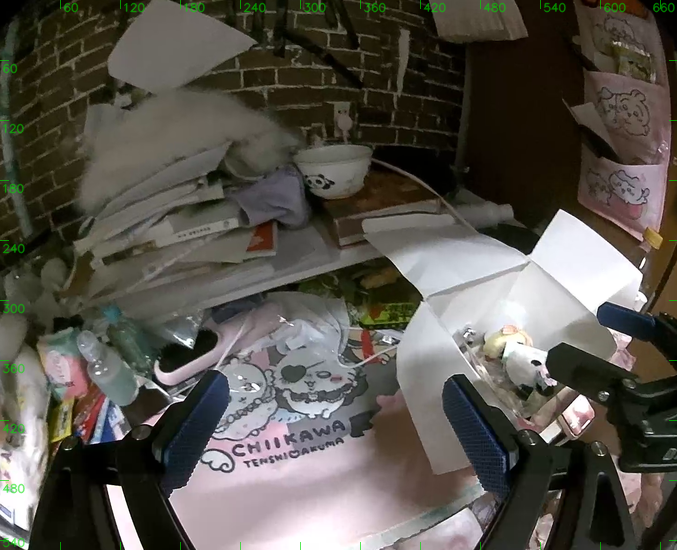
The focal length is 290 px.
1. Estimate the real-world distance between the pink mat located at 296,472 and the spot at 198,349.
~7.3 in
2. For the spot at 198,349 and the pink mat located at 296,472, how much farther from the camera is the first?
~3.2 in
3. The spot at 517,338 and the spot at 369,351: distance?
~7.3 in
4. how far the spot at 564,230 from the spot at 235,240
~15.9 in
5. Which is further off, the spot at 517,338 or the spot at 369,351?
the spot at 369,351
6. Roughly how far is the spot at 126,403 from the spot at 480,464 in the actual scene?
~14.9 in
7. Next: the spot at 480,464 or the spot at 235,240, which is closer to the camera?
the spot at 480,464
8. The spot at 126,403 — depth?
~10.1 in
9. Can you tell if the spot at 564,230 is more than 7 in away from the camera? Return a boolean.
true
